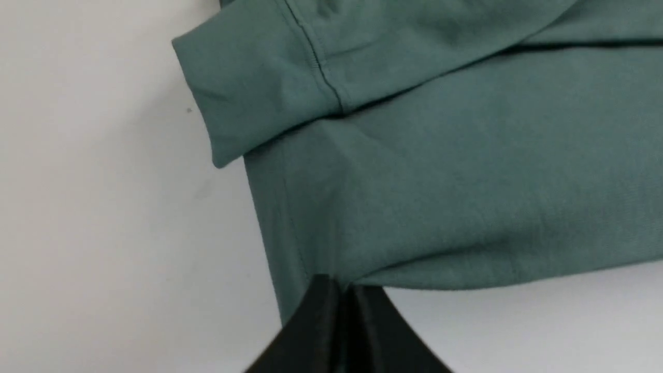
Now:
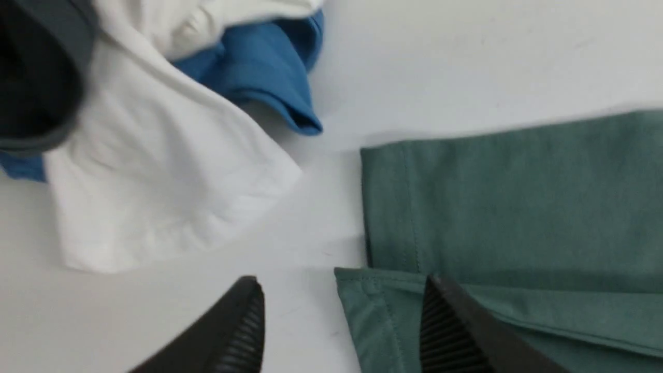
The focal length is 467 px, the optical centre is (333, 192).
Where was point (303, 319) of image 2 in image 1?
out of view
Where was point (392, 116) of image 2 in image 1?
out of view
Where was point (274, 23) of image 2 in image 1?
out of view
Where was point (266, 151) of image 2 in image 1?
out of view
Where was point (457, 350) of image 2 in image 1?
on the gripper
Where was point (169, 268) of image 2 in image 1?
out of view
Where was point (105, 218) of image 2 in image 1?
out of view
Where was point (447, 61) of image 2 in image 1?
out of view
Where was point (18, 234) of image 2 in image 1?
out of view
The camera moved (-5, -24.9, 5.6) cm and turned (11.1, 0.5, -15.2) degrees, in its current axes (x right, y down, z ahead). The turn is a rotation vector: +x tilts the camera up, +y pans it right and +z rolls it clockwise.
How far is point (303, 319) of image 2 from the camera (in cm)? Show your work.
In image 1: out of view, so can't triangulate
Estimated depth ≈ 24.0 cm
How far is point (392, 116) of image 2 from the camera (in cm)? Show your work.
In image 1: out of view, so can't triangulate
Estimated depth ≈ 23.6 cm
